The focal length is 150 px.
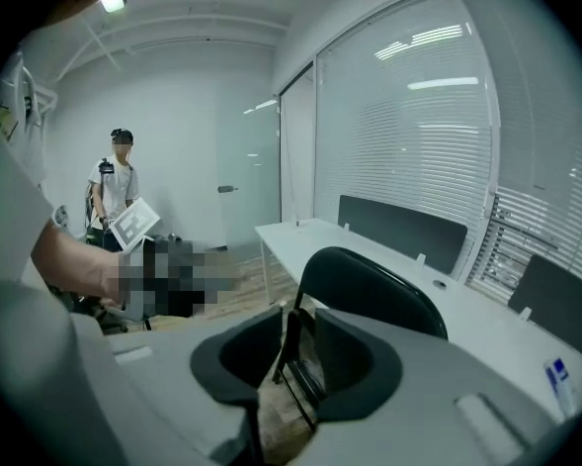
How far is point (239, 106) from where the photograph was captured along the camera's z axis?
170.0cm

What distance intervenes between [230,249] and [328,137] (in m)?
1.847

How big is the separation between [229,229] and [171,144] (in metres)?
1.417

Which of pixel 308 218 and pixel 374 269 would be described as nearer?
pixel 374 269

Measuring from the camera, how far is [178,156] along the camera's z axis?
1.592m

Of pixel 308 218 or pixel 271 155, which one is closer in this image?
pixel 308 218

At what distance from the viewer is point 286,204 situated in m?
2.058

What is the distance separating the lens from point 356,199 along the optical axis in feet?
2.937

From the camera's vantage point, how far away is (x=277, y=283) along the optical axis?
64.13 inches

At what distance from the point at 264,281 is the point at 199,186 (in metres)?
1.531

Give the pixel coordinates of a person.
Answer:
[115, 185]

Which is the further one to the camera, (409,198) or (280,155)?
(280,155)

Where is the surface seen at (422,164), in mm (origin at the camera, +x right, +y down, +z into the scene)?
(607, -323, 516)

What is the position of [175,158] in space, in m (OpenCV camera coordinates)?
(-1.521, -0.969, 1.582)

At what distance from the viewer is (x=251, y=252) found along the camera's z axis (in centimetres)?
221.6

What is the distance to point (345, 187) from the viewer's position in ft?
3.262

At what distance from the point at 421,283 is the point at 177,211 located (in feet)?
8.280

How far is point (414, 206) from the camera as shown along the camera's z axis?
59.0cm
